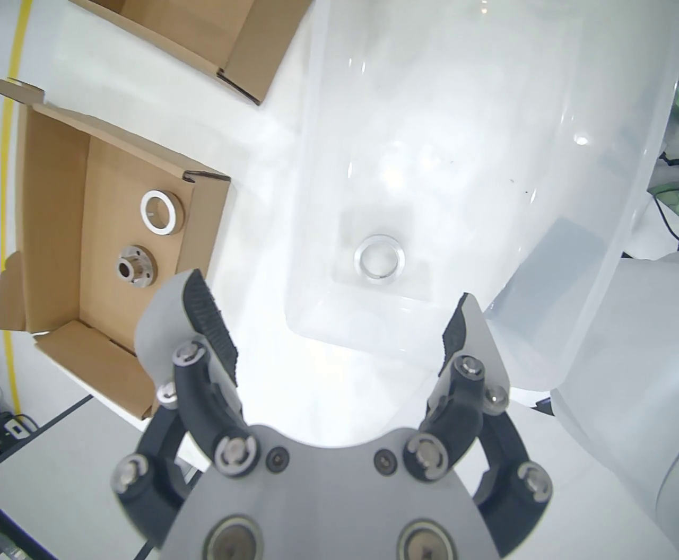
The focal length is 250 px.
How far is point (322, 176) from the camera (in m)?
0.247
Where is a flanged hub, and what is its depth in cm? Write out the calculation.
Position in the image: (136, 266)
Opposite edges: (116, 266), (156, 266)
Apparent span = 156 − 116 = 40 px
Real span ≈ 4.9 cm
Depth = focal length × real span ÷ apparent span = 250 × 4.9 ÷ 40 = 30.6 cm
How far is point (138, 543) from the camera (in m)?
0.454
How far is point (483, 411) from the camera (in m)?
0.076
